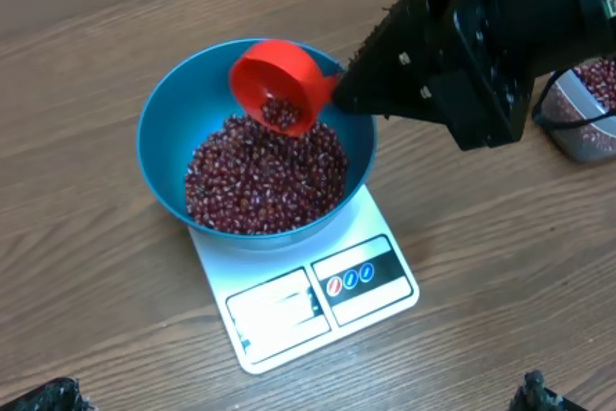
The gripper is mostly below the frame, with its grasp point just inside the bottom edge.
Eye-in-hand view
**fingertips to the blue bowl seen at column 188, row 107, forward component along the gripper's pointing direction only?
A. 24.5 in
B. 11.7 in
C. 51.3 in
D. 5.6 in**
B

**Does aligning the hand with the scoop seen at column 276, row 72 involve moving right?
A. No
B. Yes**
A

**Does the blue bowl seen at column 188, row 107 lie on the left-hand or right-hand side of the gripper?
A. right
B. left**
B

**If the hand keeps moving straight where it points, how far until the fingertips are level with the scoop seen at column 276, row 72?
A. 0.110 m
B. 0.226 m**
B

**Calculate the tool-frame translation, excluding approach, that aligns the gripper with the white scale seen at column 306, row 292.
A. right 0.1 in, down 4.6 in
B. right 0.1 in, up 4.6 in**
A

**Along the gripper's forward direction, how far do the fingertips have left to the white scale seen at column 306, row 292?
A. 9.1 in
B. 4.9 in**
A

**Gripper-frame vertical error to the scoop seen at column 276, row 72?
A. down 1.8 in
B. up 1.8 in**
B

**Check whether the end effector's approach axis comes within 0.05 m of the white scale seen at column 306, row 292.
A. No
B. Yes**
A

